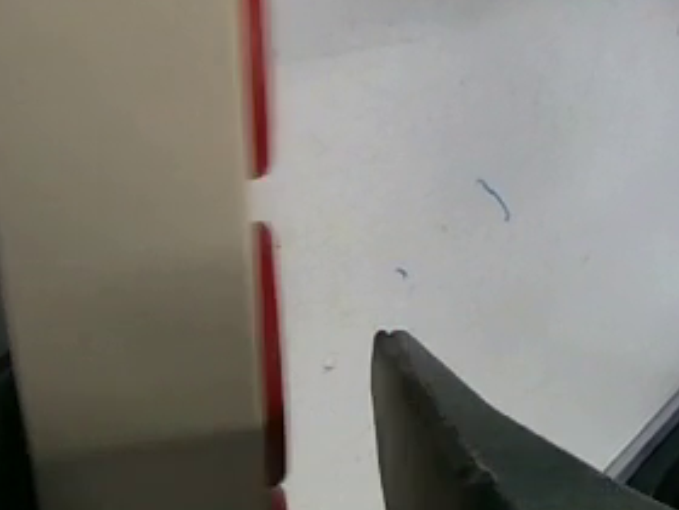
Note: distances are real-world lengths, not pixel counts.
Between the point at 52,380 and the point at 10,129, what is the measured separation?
3.0 centimetres

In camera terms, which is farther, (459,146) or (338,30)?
(459,146)

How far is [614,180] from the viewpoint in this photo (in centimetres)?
32.5

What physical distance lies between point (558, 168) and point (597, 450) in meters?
0.127

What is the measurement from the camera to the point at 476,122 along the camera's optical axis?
0.798ft

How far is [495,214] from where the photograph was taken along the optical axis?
0.262 m

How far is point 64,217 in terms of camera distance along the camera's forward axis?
0.100m

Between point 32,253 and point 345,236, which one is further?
point 345,236

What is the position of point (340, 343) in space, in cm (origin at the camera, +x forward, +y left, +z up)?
(21.5, 0.0, -2.0)

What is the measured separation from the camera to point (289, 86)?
0.600 feet

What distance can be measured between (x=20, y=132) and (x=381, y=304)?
138mm

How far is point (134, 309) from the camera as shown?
4.15 inches

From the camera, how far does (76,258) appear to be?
0.102 metres

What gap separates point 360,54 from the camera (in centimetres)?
19.9

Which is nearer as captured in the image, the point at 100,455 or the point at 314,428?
the point at 100,455

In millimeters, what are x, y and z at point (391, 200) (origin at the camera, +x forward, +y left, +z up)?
(220, -12, 13)

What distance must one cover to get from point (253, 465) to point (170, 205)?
0.034 meters

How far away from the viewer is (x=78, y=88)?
0.313ft

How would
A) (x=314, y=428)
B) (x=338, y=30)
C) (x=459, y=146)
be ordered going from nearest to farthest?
(x=338, y=30) < (x=314, y=428) < (x=459, y=146)

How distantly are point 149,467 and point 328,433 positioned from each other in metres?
0.109

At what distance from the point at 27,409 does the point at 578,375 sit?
25.4 cm

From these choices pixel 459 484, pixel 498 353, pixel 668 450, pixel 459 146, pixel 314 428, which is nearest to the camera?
pixel 459 484

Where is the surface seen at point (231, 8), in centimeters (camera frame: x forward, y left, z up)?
(9.5, 1.1, 2.5)
